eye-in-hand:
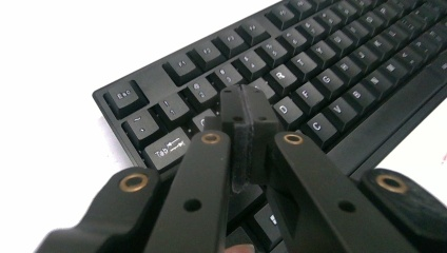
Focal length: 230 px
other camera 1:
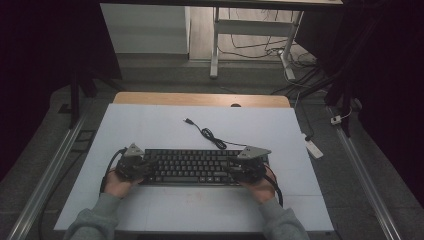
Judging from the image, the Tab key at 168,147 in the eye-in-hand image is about 23 millimeters long.
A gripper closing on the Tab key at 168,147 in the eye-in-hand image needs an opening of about 14 millimeters.
